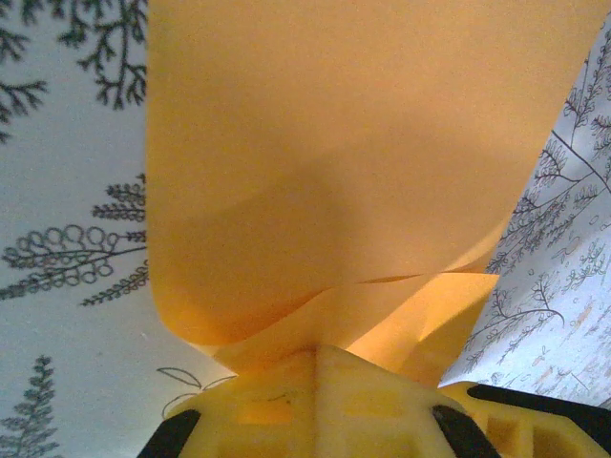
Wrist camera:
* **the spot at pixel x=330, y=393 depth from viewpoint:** 0.068 m
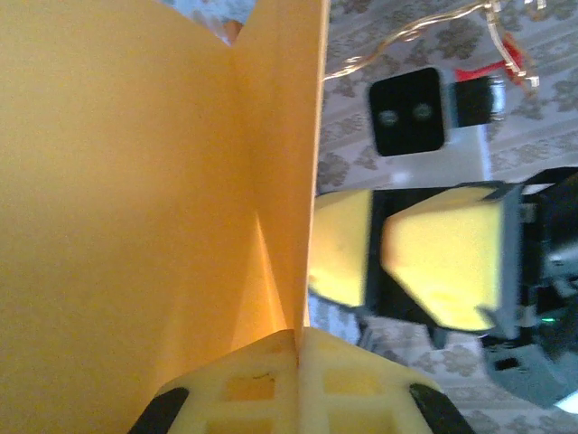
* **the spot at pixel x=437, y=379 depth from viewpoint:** 0.657 m
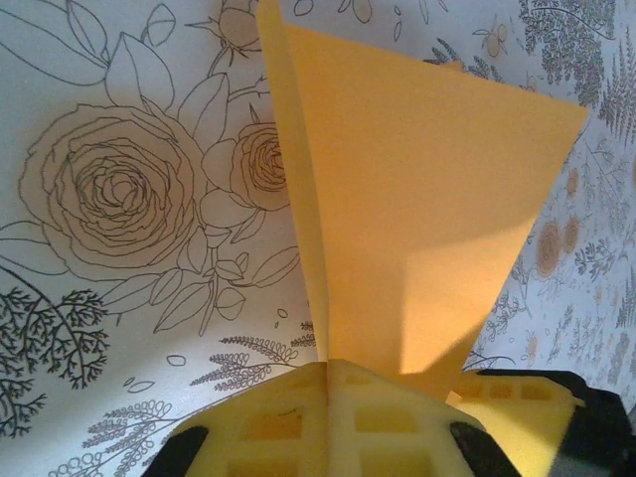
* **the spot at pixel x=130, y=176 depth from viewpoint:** 0.091 m
